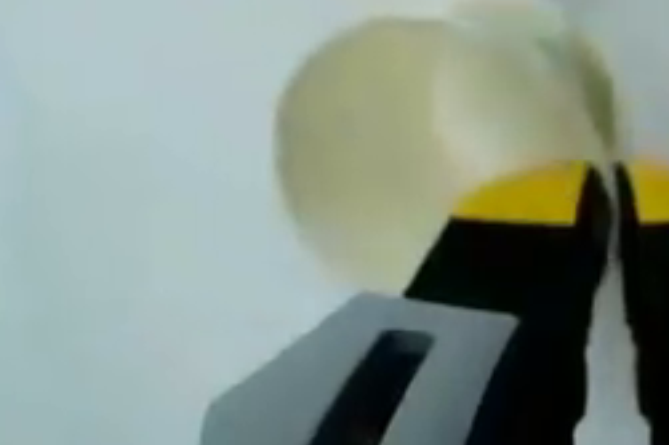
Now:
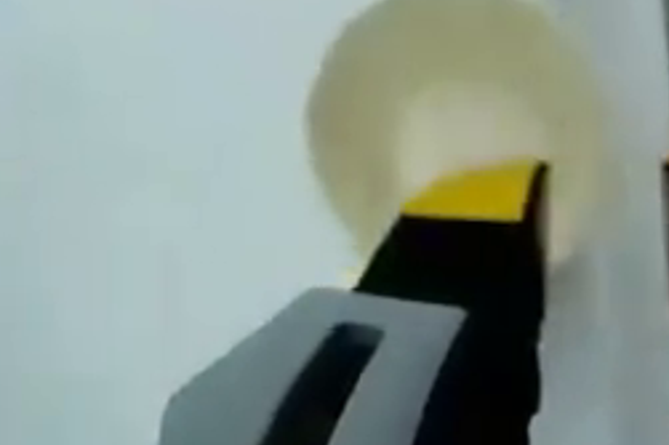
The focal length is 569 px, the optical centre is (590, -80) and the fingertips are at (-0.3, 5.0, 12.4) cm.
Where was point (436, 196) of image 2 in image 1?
[485, 199]
